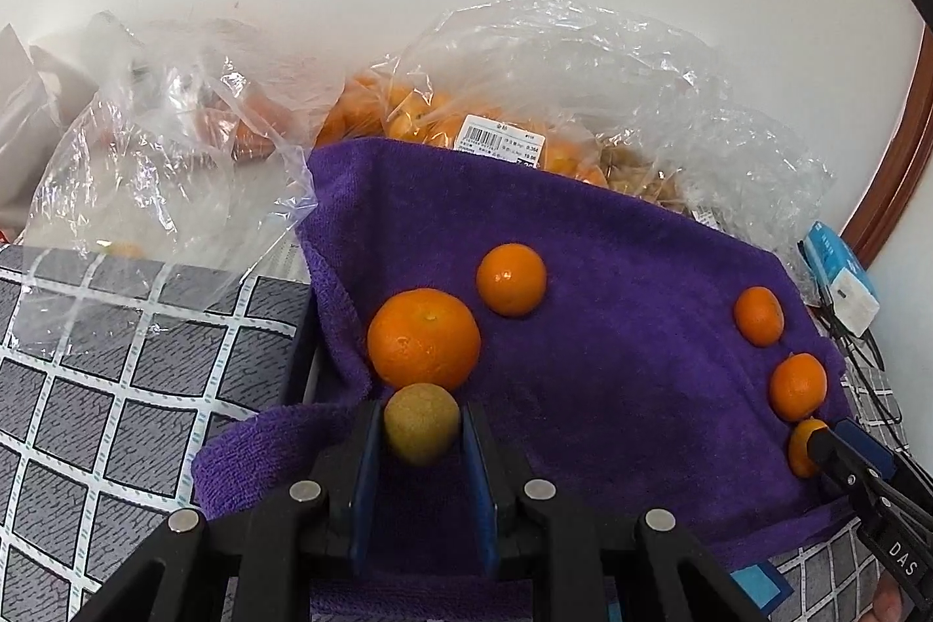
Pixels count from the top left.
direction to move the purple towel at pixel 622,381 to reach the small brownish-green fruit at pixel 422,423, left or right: left
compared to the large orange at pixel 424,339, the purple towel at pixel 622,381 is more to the right in this shot.
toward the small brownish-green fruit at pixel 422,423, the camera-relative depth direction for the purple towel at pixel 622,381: closer
